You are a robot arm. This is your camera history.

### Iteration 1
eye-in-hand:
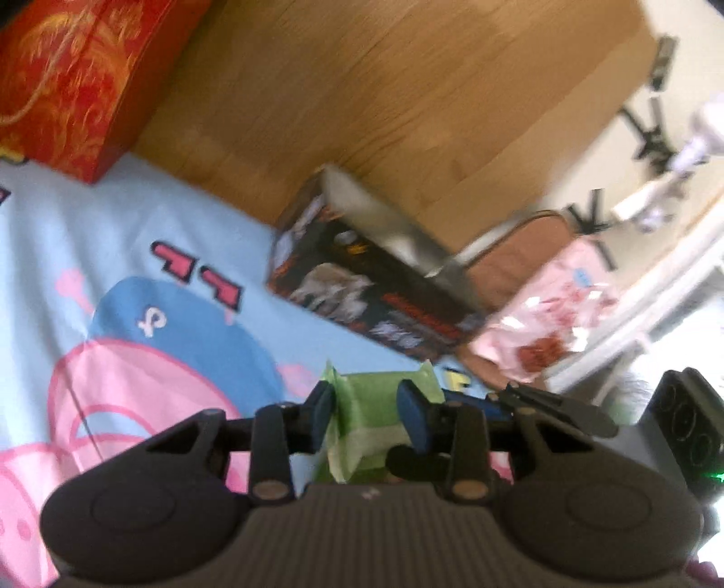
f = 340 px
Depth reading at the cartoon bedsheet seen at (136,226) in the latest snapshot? 18.9cm

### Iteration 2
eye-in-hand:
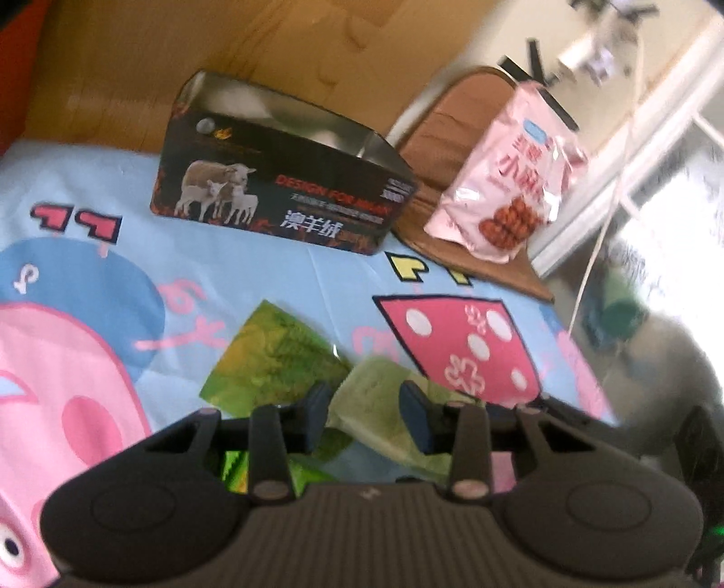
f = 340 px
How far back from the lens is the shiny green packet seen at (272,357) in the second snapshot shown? 17.1cm
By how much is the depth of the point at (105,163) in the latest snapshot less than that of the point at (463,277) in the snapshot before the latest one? 16.6cm
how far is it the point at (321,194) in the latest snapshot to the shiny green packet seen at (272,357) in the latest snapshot 12.5cm
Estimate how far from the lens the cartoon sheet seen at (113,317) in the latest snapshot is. 13.4cm
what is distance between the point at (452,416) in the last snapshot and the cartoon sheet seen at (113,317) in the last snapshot 16.3cm
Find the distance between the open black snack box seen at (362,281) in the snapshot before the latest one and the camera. 25.5cm
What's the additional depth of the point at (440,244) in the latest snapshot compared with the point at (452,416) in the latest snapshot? 28.4cm
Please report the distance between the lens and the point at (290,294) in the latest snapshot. 21.5cm
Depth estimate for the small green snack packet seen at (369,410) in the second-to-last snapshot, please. 15.1cm
